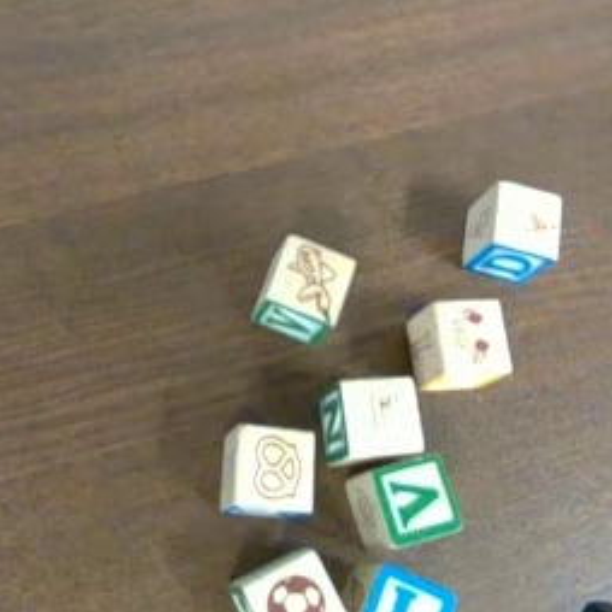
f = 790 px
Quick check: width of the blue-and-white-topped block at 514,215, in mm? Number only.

39

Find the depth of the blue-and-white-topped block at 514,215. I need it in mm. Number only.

333

